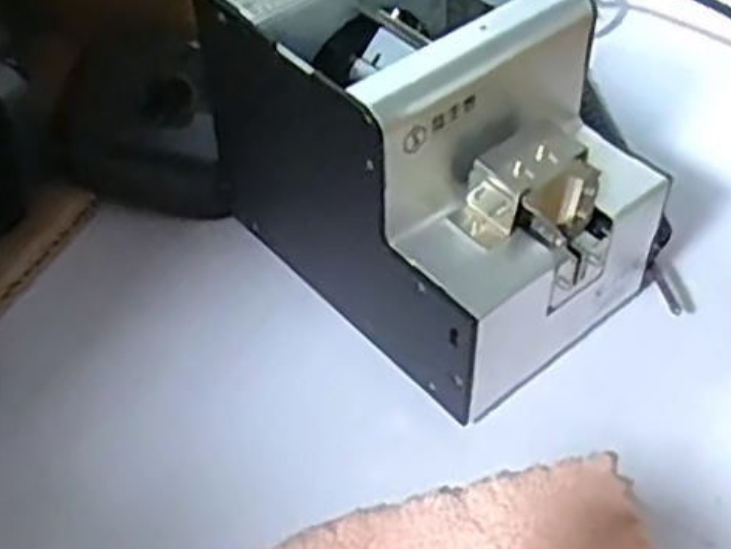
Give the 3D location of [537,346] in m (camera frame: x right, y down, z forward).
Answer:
(0.076, 0.032, 0.424)

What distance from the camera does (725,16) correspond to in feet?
1.912

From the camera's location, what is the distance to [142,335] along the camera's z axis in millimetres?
467

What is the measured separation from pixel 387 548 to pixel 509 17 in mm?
221

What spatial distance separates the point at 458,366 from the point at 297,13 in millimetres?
164

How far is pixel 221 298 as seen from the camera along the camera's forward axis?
18.62 inches

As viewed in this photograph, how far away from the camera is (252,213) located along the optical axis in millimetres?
487

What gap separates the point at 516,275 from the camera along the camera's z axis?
387 millimetres

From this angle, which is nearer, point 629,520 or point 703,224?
point 629,520

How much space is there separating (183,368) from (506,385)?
15.3 centimetres

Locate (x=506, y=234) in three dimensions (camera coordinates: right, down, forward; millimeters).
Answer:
(59, -16, 397)

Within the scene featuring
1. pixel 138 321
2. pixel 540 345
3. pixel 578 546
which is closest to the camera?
pixel 578 546

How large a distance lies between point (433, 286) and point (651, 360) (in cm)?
13.5

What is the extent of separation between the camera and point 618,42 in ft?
2.089

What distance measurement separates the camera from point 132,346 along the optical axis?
46.6 centimetres

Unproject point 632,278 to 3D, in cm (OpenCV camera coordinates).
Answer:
(13.0, 0.2, 46.5)

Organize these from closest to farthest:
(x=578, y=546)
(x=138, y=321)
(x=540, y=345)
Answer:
(x=578, y=546)
(x=540, y=345)
(x=138, y=321)

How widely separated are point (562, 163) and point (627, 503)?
0.143 metres

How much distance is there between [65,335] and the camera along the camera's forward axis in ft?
1.519

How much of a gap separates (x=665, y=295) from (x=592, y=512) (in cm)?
12.4

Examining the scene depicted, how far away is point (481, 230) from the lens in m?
0.400

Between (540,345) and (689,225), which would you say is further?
(689,225)

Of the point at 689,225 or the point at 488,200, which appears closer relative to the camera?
the point at 488,200
